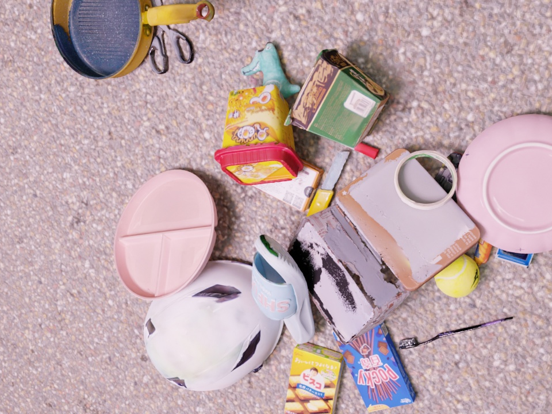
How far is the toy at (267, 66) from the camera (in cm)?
82.8
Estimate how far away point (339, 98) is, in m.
0.704
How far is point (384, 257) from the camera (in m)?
0.696
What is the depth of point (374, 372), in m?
0.872
